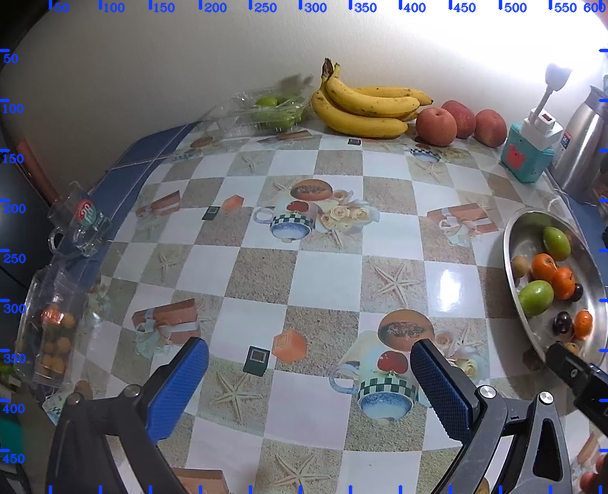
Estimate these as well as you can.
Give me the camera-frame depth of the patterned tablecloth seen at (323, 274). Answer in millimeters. 237
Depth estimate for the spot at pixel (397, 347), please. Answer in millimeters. 185
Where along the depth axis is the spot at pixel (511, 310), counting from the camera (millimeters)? 183
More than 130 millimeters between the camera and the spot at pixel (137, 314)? Yes.
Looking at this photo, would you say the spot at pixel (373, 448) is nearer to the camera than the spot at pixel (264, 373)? Yes.
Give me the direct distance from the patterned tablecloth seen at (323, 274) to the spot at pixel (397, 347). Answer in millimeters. 99
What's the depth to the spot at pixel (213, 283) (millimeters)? 245
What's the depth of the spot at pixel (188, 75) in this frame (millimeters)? 435
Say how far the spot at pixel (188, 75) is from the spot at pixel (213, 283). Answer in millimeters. 530
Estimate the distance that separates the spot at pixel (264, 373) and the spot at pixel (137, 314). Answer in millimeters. 175
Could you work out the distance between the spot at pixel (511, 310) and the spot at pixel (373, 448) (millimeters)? 195
